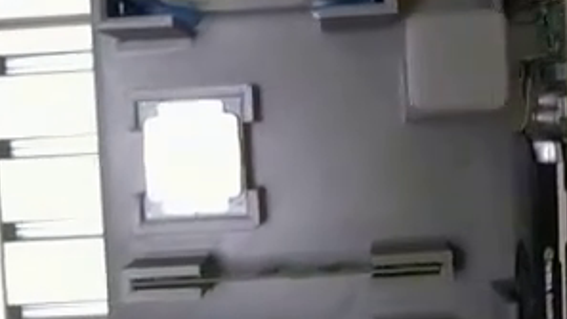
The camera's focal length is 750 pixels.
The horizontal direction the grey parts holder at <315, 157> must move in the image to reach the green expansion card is right.
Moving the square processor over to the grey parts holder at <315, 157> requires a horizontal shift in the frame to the right.
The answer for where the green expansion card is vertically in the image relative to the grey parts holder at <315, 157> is down.
